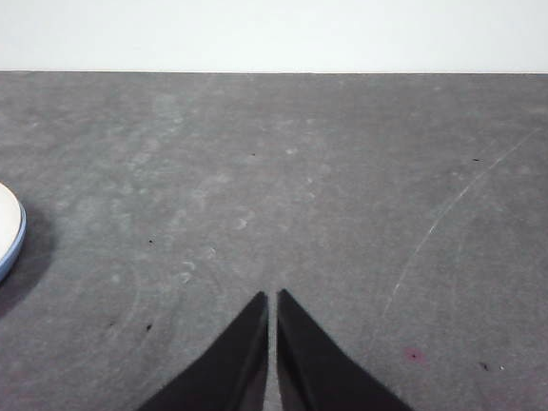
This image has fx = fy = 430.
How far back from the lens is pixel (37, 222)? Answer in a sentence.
The distance between the lens and pixel (37, 222) is 36.4cm.

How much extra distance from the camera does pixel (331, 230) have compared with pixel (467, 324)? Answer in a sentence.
From the viewpoint, pixel (331, 230) is farther than pixel (467, 324) by approximately 8.3cm.

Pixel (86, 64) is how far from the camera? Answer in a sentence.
In camera coordinates, pixel (86, 64) has a depth of 71.9cm.

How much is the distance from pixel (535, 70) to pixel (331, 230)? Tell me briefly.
Straight-line distance, pixel (535, 70) to pixel (331, 230): 50.6cm.

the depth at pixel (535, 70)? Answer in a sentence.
From the look of it, pixel (535, 70) is 64.4cm from the camera.

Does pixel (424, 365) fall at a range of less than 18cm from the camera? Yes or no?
No.

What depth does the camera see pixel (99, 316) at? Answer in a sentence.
Pixel (99, 316) lies at roughly 27.4cm from the camera.

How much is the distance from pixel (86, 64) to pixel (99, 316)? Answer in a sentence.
Measured in 3D, the distance from pixel (86, 64) to pixel (99, 316) is 57.8cm.

